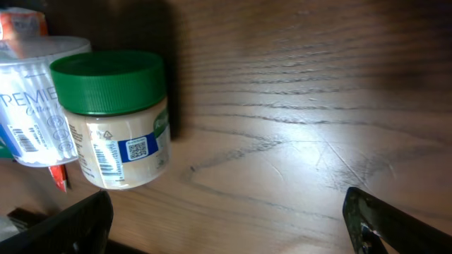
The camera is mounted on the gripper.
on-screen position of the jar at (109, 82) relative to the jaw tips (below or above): above
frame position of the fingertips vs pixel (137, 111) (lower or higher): lower
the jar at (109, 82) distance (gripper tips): 9 centimeters
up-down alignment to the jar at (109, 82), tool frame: 4 centimeters up
